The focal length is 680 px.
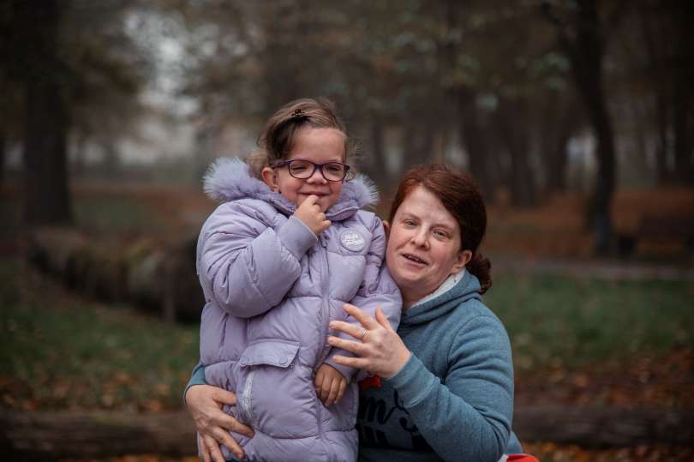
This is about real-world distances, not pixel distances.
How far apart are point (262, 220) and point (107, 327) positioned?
798 cm

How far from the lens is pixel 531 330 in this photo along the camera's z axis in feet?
29.8

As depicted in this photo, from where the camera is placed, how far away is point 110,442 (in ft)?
16.6

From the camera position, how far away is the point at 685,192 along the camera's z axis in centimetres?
1856

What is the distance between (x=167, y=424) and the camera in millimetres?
5184

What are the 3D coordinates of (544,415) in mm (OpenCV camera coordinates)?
(1580, 1474, 5477)

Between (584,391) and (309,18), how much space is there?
12.6m

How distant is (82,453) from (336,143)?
3.69m

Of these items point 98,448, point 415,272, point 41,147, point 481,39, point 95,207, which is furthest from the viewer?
point 95,207

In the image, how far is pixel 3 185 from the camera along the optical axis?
21.8 meters

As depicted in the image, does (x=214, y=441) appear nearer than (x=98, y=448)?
Yes

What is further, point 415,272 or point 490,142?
point 490,142

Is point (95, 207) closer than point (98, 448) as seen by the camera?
No

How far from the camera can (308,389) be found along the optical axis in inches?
88.4

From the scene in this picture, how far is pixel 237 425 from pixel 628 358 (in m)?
6.64

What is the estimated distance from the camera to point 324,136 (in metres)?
2.52

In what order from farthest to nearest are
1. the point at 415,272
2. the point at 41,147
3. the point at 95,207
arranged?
1. the point at 95,207
2. the point at 41,147
3. the point at 415,272

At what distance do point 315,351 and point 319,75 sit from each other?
620 inches

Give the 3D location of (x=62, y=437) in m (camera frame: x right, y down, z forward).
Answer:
(-2.07, 1.50, 4.99)

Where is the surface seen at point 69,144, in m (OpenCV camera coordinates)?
(-10.01, -3.13, 24.72)

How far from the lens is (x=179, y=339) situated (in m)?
9.20

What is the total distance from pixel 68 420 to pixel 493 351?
393cm

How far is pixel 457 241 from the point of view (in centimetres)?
245
